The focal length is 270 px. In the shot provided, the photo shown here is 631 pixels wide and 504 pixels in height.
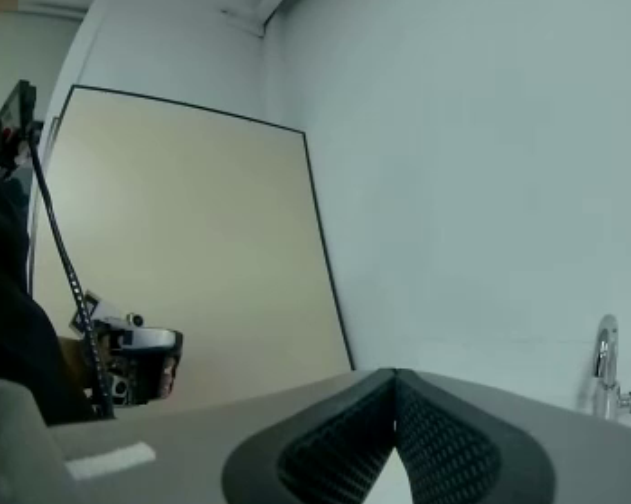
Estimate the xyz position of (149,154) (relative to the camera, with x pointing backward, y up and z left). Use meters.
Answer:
(-0.819, 0.289, 0.532)

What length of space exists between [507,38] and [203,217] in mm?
999

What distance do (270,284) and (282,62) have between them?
1276mm

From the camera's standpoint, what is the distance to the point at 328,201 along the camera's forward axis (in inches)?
41.52

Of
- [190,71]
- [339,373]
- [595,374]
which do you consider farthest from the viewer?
[190,71]

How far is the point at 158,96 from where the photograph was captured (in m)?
1.189

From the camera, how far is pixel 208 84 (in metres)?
1.332

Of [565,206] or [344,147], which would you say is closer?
[565,206]

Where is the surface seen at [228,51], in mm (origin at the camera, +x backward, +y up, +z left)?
(-1411, 1132, 568)

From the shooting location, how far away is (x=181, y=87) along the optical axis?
1.254 meters

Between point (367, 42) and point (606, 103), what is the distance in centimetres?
86.7

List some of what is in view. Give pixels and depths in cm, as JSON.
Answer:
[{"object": "faucet", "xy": [612, 367], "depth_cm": 28.5}]

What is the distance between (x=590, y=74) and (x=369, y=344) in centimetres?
98.2

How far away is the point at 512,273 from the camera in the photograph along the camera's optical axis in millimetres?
509

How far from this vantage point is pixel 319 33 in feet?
3.777

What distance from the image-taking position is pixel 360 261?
916 millimetres

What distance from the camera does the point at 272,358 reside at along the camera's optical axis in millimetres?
830

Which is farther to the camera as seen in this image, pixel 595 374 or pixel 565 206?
pixel 565 206
